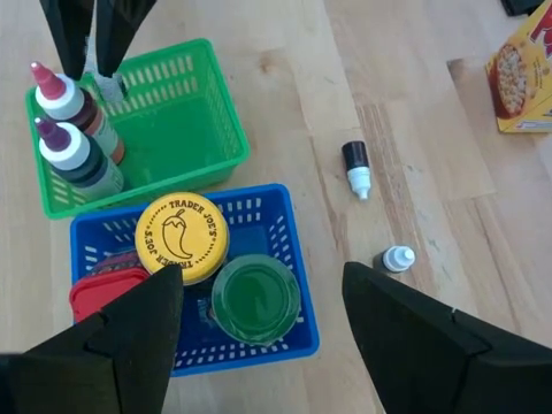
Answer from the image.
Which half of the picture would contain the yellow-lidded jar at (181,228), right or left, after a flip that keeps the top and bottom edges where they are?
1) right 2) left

1

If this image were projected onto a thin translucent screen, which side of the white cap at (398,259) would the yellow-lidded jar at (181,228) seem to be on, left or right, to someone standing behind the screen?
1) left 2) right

2

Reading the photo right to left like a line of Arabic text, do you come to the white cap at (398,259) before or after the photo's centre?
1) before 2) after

1

